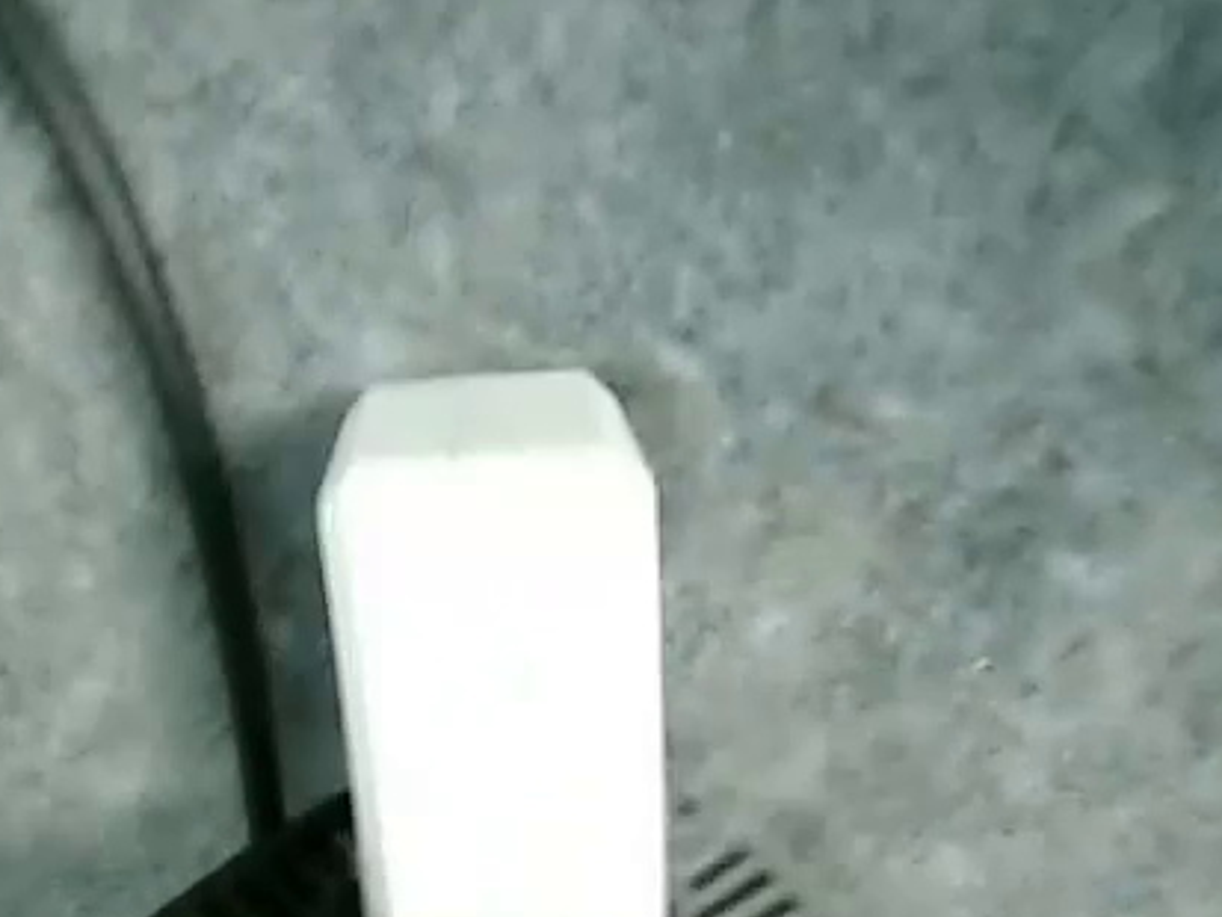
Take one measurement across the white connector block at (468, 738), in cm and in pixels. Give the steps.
Actual span ≈ 2.3 cm
Endpoints: (346, 747), (662, 726)
Span in pixels = sqrt((662 - 346)^2 + (747 - 726)^2) = 317 px
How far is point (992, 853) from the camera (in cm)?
12.0
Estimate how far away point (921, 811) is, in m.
0.119
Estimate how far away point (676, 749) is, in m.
0.117
